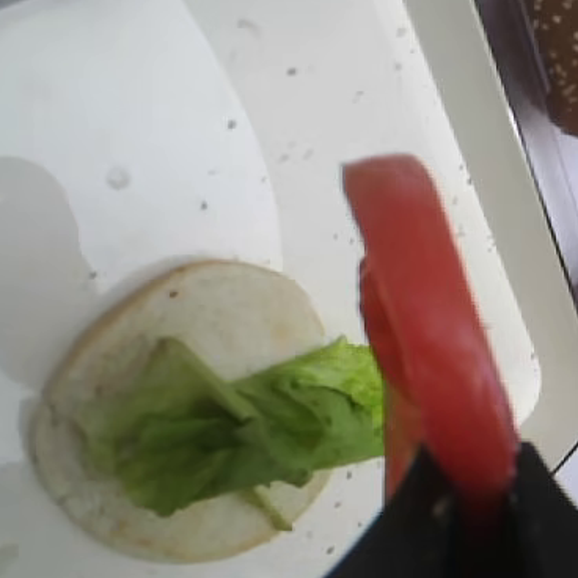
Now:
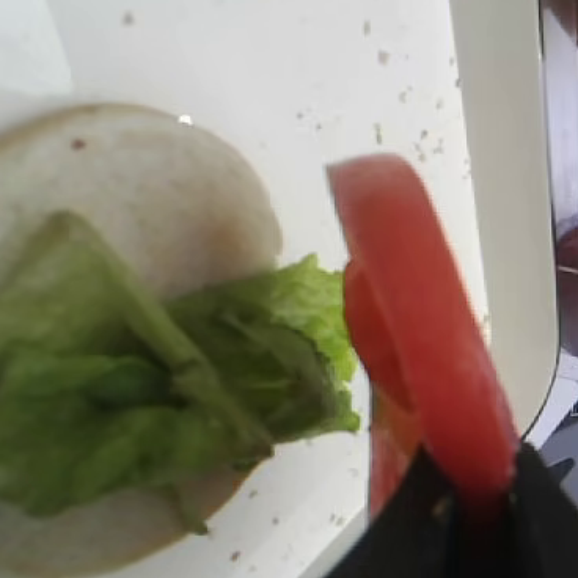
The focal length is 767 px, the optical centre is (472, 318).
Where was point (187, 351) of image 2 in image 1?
[248, 411]
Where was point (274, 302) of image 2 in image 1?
[317, 372]
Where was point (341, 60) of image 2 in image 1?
hidden
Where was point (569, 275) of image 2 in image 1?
out of view
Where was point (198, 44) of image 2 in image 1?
[254, 209]
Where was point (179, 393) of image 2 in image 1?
[238, 439]
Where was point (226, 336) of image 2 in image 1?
[281, 399]
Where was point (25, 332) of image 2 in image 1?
[151, 409]
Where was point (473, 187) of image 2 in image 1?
[499, 256]
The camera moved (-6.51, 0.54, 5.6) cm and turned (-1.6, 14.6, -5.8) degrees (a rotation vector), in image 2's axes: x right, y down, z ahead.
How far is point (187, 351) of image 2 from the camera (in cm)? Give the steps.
Same point in image 1: (248, 411)
Lens distortion: small
With the camera's turn undone = (248, 411) rotated by (1.6, -14.6, 5.8) degrees = (6, 363)
Disparity in x = 6 - 187 = -181 px
Pixels from centre = 6 - 472 = -466 px
Depth = (focal length * move right - pixels from centre * move ahead) / disparity = (767 * (-6.51) - (-466) * 5.6) / (-181) = (-4993.17 - (-2609.6)) / (-181) = -2383.57 / (-181) = 13.2 cm
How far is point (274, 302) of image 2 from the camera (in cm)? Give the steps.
Same point in image 1: (317, 372)
Lens distortion: small
With the camera's turn undone = (317, 372) rotated by (1.6, -14.6, 5.8) degrees = (94, 326)
Disparity in x = 94 - 274 = -180 px
Pixels from centre = 94 - 472 = -378 px
Depth = (focal length * move right - pixels from centre * move ahead) / disparity = (767 * (-6.51) - (-378) * 5.6) / (-180) = (-4993.17 - (-2116.8)) / (-180) = -2876.37 / (-180) = 16.0 cm
